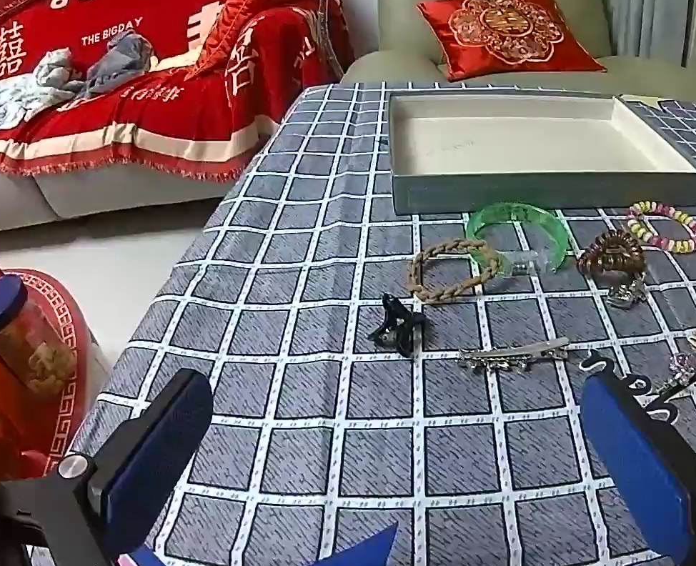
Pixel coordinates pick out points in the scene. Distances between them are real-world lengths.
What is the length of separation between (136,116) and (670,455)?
126.1 cm

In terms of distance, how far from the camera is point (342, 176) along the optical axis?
40.4cm

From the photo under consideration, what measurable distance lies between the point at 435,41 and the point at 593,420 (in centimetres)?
127.6

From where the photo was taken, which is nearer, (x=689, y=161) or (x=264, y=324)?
(x=264, y=324)

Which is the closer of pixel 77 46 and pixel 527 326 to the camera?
pixel 527 326

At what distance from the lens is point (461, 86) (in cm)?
57.4

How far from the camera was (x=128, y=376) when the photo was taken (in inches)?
9.49

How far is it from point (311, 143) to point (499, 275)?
0.27 metres

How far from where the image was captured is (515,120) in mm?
462

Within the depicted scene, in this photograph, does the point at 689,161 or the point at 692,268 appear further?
the point at 689,161

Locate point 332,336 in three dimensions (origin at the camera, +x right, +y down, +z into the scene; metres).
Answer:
(-0.009, 0.032, 0.257)

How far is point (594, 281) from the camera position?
0.26 m

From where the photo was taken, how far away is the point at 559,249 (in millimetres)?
285

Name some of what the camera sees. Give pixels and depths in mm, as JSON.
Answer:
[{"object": "sofa", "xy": [86, 128], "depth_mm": 1059}]

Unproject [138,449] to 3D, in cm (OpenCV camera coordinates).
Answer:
(-4.2, 3.3, 7.6)

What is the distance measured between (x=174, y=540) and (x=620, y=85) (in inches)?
43.51

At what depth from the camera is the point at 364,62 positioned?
924mm

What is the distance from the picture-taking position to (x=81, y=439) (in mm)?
207
